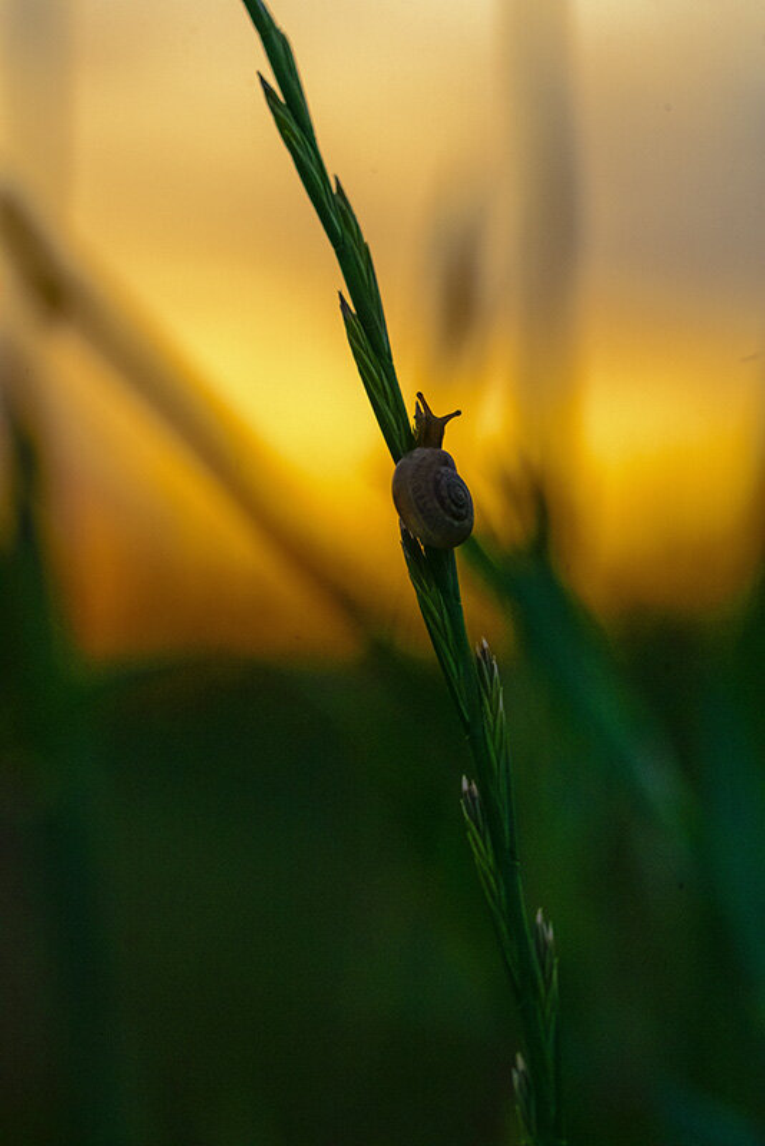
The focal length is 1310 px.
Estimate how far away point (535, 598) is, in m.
0.166
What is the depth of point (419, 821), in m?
0.193
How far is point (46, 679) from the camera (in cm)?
16.0
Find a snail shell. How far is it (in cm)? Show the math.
Location: (433, 497)
Edges: (413, 450), (453, 547)
Apparent size = √((453 - 413)² + (547 - 450)²) = 105 px
Real size ≈ 1.2 cm
Distance from the camera = focal length × real size / apparent size = 1310 × 1.2 / 105 = 15.0 cm
